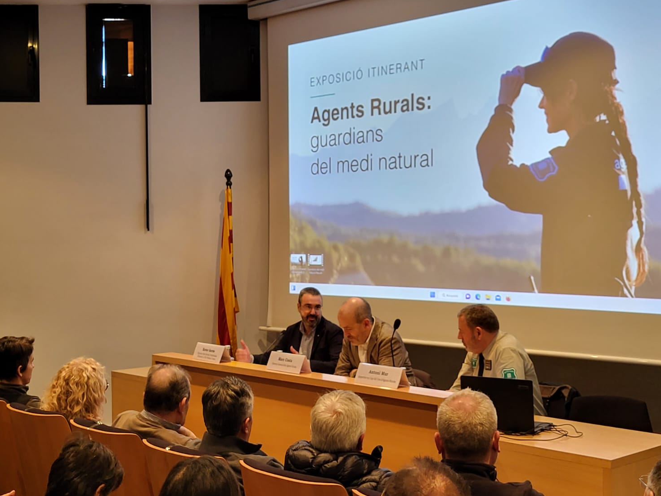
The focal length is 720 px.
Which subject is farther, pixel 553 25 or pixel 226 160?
pixel 226 160

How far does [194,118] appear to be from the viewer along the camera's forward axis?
22.4 ft

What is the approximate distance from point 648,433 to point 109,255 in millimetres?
5018

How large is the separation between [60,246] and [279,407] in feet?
11.4

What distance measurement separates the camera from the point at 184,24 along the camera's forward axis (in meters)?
6.75

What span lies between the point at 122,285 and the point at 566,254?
4005 millimetres

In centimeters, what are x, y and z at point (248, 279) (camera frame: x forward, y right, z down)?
(688, -78, 30)

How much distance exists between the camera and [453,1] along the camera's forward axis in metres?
5.29

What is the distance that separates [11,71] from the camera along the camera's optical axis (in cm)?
650

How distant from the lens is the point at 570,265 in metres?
4.61

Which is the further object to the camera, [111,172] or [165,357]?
[111,172]

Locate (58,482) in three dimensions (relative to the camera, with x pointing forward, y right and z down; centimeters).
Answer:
(201, -76, 66)

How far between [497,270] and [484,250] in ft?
0.56

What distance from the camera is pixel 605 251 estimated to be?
4443mm

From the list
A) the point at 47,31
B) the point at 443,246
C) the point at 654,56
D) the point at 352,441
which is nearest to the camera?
the point at 352,441

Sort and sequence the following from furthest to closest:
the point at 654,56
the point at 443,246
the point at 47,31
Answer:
the point at 47,31, the point at 443,246, the point at 654,56

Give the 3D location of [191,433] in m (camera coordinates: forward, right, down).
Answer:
(3.03, -0.59, 0.78)

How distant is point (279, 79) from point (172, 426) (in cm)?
430

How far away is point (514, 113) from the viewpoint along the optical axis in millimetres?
4888

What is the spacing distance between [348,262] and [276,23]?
2.34 m

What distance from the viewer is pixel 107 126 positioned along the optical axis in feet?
21.8

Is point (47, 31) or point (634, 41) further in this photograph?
point (47, 31)

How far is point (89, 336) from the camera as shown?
658 cm
